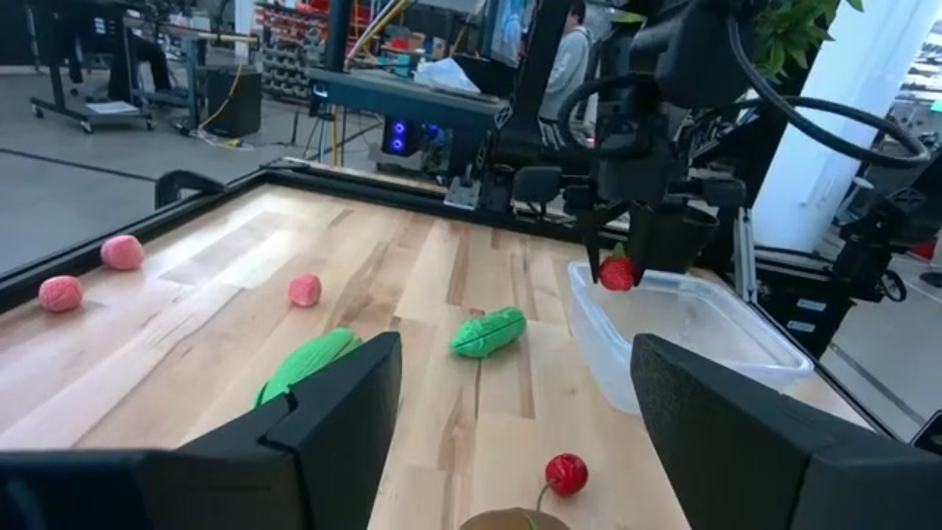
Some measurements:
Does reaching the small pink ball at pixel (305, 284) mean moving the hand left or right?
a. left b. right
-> a. left
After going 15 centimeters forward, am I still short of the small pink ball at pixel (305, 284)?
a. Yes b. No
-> a. Yes
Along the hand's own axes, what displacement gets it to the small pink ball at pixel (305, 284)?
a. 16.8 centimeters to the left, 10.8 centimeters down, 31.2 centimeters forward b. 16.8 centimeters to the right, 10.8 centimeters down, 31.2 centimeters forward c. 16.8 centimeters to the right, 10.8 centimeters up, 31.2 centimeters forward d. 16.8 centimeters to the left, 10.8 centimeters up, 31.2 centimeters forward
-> a. 16.8 centimeters to the left, 10.8 centimeters down, 31.2 centimeters forward
